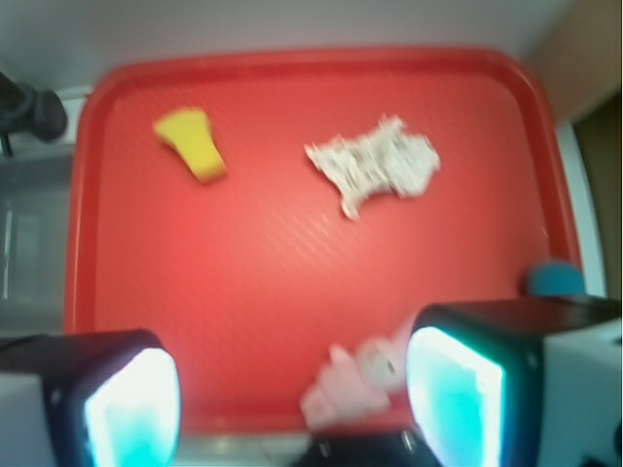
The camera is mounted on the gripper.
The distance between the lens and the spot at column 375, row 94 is 27 cm.
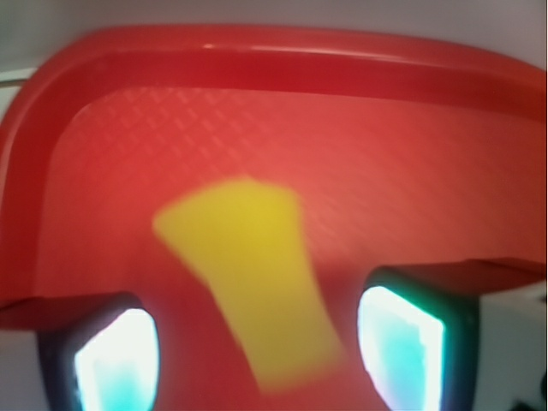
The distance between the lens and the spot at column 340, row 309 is 10 cm.
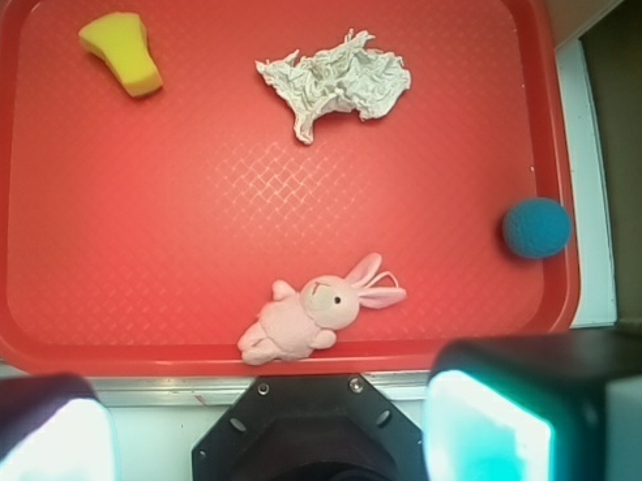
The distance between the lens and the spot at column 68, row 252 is 27 cm.
